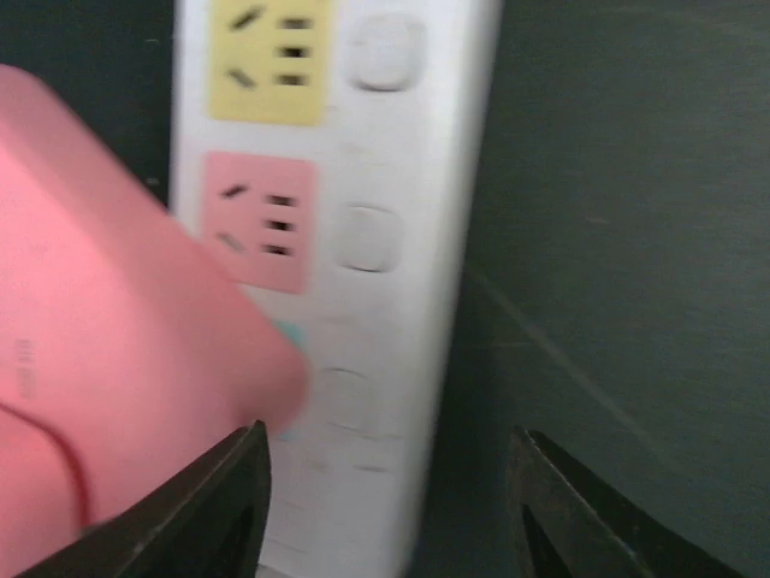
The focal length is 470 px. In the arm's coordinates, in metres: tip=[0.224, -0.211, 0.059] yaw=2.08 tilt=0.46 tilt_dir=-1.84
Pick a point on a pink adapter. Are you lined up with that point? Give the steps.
Pink adapter: pixel (137, 355)
Going straight down, the gripper lands at: (420, 415)
Gap right in the picture ≈ -0.055 m
Gap up in the picture ≈ 0.018 m
Picture right, in the arm's axes = (cos(yaw), sin(yaw)) = (cos(2.08), sin(2.08)) = (-0.487, 0.873)
Picture up, in the arm's axes = (-sin(yaw), cos(yaw)) = (-0.873, -0.487)
Move = gap right · picture right + gap up · picture up = -0.055 · (-0.487, 0.873) + 0.018 · (-0.873, -0.487) = (0.011, -0.057) m
Target = tip + move = (0.224, -0.211) + (0.011, -0.057) = (0.235, -0.268) m
Distance to move = √(0.011² + (-0.057)²) = 0.058 m
Lined up (within 0.02 m)? 0.058 ≥ 0.02, so no
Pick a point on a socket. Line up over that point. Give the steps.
Socket: pixel (271, 42)
Going straight down, the gripper lands at: (420, 415)
Gap right in the picture ≈ -0.037 m
Gap up in the picture ≈ 0.091 m
Picture right, in the arm's axes = (cos(yaw), sin(yaw)) = (cos(2.08), sin(2.08)) = (-0.487, 0.873)
Picture up, in the arm's axes = (-sin(yaw), cos(yaw)) = (-0.873, -0.487)
Move = gap right · picture right + gap up · picture up = -0.037 · (-0.487, 0.873) + 0.091 · (-0.873, -0.487) = (-0.061, -0.077) m
Target = tip + move = (0.224, -0.211) + (-0.061, -0.077) = (0.163, -0.288) m
Distance to move = √((-0.061)² + (-0.077)²) = 0.098 m
Lined up before moving (within 0.02 m)? 0.098 ≥ 0.02, so no
